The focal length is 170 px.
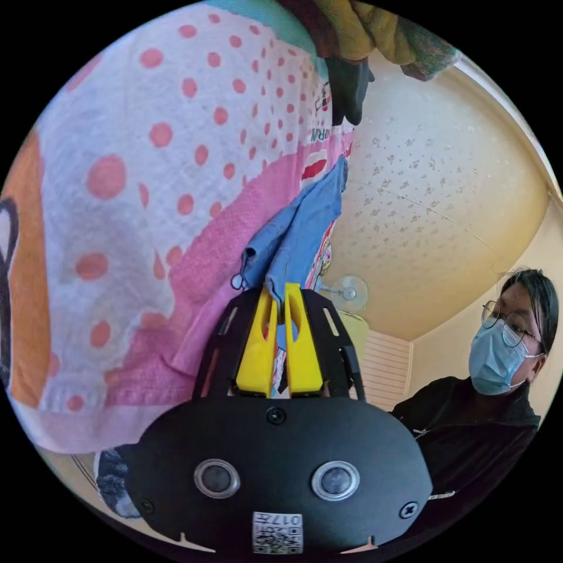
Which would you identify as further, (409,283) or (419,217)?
(409,283)

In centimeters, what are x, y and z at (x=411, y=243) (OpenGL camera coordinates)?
(131.6, 45.9, -135.9)

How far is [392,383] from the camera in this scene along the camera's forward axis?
233.6 cm

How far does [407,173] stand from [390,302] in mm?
1775

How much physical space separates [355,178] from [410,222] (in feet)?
2.192

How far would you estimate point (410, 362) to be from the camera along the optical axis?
2.444 meters

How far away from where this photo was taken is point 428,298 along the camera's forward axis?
5.799ft

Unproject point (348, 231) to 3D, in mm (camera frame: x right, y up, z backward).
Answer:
(686, 587, -1606)

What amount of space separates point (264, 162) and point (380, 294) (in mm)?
2447

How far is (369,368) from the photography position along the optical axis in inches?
100.21

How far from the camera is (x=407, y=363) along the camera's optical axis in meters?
2.472

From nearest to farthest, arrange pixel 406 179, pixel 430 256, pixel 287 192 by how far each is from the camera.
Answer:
pixel 287 192
pixel 406 179
pixel 430 256

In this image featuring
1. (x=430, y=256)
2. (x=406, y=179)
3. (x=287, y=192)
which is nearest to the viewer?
(x=287, y=192)

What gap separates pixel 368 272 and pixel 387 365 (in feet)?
6.388

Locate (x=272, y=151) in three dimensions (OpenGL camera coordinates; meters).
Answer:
(-0.008, 0.110, -0.107)

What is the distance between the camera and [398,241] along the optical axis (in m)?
1.427

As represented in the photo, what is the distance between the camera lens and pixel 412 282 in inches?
67.71

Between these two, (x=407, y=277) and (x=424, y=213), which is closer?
(x=424, y=213)

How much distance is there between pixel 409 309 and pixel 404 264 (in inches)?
37.50

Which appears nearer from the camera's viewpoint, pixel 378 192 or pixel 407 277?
pixel 378 192

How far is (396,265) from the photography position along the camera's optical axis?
1660 mm

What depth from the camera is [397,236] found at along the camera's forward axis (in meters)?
1.389

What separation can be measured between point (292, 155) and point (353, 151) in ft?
4.481
